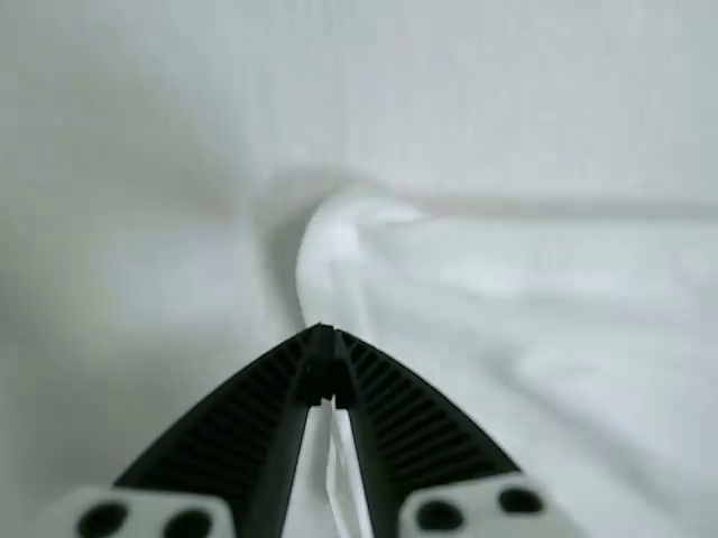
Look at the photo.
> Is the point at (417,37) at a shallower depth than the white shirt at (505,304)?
Yes.
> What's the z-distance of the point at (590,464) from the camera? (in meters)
0.190 m.
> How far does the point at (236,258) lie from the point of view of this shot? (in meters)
0.166 m.
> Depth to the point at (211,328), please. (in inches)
6.9 in.
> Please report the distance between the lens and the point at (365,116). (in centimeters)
15.1 cm.
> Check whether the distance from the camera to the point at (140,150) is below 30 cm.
Yes.
